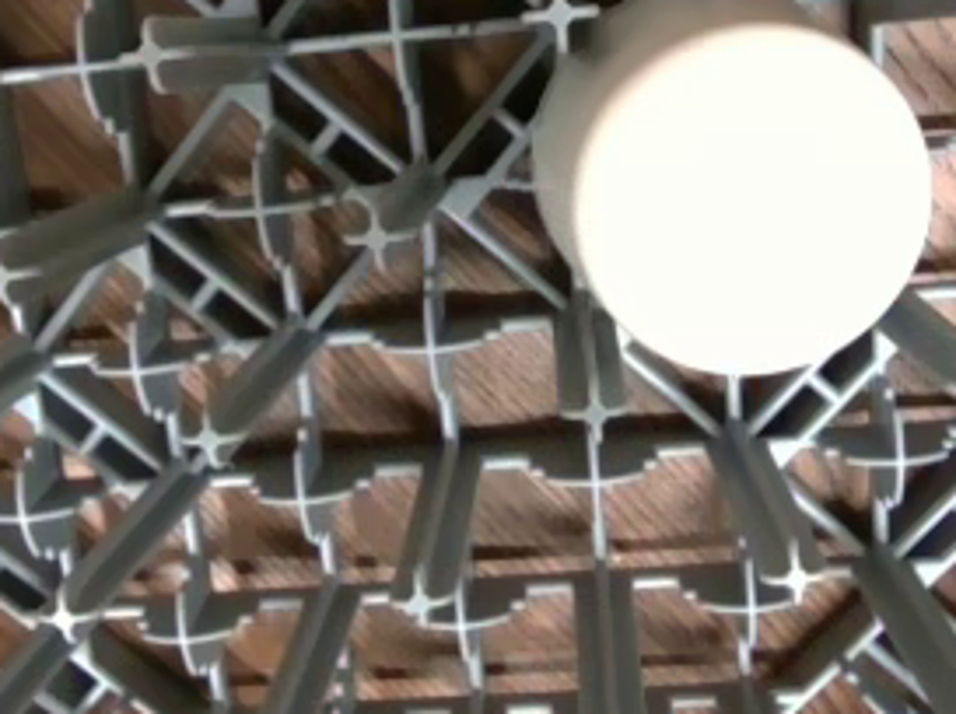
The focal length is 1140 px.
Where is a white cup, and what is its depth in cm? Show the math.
Pixel: (730, 173)
Endpoints: (588, 40), (873, 325)
Apparent size = √((873 − 588)² + (325 − 40)²) = 403 px
Real size ≈ 6.9 cm
Distance from the camera = focal length × real size ÷ apparent size = 1140 × 6.9 ÷ 403 = 19.5 cm
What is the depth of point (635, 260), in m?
0.184
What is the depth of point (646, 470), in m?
0.293
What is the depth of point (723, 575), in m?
0.308
